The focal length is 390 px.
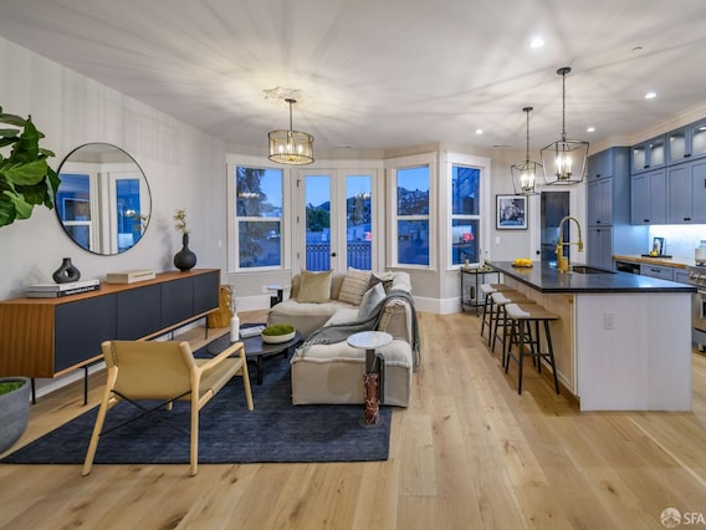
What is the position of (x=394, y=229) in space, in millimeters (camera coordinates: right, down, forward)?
(726, -620, 6822)

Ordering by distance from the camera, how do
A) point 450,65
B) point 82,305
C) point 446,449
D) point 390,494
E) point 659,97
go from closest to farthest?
1. point 390,494
2. point 446,449
3. point 82,305
4. point 450,65
5. point 659,97

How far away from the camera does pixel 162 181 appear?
483 cm

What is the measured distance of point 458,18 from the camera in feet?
9.00

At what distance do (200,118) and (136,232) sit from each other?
1.75m

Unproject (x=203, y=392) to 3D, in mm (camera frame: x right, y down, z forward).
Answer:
(-927, 788, 2383)

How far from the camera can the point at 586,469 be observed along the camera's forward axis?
2.16 meters

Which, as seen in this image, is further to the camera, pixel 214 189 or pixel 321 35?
pixel 214 189

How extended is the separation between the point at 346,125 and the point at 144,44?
274 cm

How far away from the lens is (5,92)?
2.96m

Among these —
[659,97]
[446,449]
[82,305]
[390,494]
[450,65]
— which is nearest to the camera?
[390,494]

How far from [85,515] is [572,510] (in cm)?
229

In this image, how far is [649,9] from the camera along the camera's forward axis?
267 centimetres

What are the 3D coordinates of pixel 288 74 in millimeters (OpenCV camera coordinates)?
(-610, -1809, 3671)

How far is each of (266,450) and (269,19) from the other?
290cm

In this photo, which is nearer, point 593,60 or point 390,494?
point 390,494

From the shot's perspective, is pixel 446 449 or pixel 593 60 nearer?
pixel 446 449

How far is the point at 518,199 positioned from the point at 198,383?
6345 mm

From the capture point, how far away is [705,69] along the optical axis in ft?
12.0

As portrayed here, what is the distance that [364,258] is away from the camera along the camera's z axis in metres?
6.98

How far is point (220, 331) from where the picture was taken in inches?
206

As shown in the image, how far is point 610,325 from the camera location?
2.86 meters

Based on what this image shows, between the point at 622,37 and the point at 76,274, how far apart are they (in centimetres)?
482
